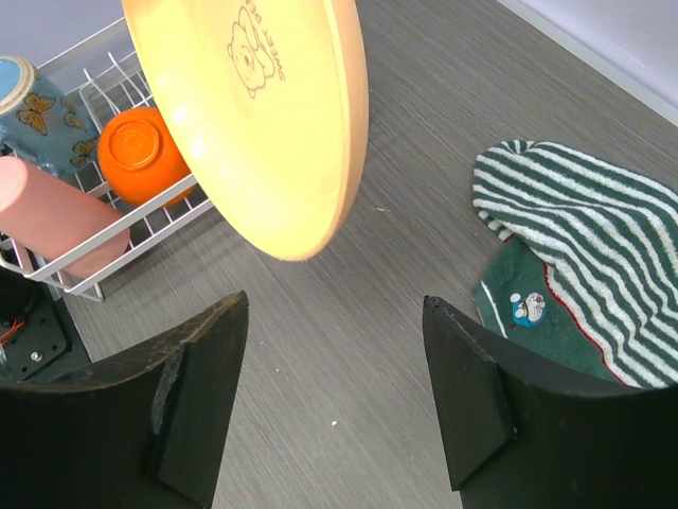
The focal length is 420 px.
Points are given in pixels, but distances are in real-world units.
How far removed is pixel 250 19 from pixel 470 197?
13.83 inches

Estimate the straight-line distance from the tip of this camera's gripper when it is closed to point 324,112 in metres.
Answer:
0.078

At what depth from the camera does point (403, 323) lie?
44.0cm

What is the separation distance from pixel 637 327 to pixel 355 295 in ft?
0.888

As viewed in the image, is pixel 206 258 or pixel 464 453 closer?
pixel 464 453

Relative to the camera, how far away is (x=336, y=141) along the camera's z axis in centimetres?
16.8

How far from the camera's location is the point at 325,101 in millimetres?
165

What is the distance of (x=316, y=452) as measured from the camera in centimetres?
40.9

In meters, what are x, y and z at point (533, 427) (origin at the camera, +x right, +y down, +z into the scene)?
(0.029, 0.026, 0.063)

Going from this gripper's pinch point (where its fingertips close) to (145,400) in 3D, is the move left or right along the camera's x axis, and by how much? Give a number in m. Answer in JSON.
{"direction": "left", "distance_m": 0.031}

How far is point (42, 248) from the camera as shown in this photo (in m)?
0.401

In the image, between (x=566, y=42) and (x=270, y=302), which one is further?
(x=566, y=42)

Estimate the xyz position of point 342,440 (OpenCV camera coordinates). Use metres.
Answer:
(0.002, 0.185, 0.409)

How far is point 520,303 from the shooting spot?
40.4cm

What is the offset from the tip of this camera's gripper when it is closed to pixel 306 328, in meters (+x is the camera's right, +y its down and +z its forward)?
(-0.034, 0.063, 0.304)

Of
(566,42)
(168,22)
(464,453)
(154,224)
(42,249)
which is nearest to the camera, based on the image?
(464,453)

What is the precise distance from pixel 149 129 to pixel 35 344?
11.38 inches

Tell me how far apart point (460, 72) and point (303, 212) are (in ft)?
1.436

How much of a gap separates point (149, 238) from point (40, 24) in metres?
0.361

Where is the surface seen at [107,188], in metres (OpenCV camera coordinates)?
(-0.276, -0.078, 0.488)

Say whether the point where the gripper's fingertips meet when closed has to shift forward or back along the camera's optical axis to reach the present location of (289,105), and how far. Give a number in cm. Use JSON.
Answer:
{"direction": "forward", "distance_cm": 4.2}

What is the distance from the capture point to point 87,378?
72 mm

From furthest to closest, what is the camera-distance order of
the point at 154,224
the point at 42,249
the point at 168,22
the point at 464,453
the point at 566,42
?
1. the point at 566,42
2. the point at 154,224
3. the point at 42,249
4. the point at 168,22
5. the point at 464,453

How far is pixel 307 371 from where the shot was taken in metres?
0.437

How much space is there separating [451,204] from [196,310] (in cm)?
31.9

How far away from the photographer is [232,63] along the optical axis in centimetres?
21.7

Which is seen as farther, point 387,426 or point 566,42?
point 566,42
